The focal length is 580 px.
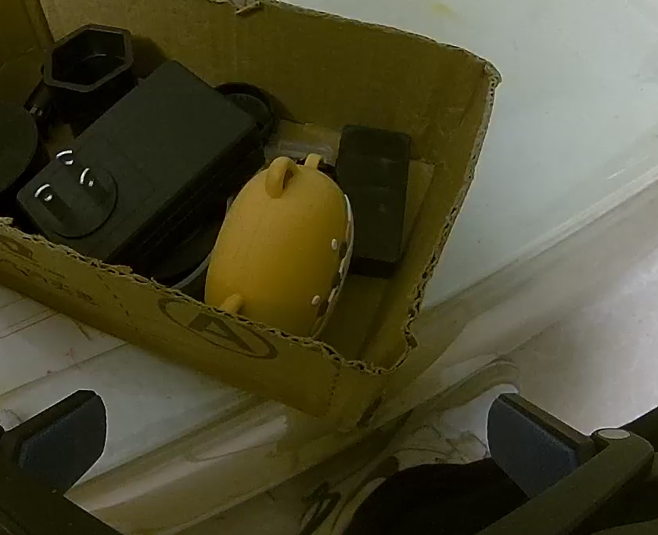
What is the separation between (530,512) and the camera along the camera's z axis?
6.8 centimetres

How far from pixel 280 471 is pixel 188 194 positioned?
0.116 metres

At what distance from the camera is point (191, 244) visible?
21.5 cm

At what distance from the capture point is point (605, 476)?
75 mm

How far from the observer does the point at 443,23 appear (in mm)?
338

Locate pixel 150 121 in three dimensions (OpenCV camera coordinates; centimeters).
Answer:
(-6.8, -5.6, 21.1)

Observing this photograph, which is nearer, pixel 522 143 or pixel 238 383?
pixel 238 383

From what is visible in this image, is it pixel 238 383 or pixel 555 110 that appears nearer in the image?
pixel 238 383

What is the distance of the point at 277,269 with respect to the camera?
18.4 centimetres

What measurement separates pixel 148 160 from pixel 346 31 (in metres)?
0.096

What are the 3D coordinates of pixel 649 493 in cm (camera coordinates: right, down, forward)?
(5.0, 3.5, 7.6)

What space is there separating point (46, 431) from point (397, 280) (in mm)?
153

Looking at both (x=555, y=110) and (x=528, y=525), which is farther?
(x=555, y=110)

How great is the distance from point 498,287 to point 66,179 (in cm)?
19.3

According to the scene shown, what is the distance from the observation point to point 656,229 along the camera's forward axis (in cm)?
32.1

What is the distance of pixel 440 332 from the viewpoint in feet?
0.839

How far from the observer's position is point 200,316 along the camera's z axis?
0.162 metres

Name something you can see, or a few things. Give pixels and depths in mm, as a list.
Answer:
- open cardboard box (120,292): 172 mm
- black power adapter (151,167): 202 mm
- small black box (374,198): 251 mm
- black hexagonal cup (92,65): 247 mm
- yellow case (280,249): 185 mm
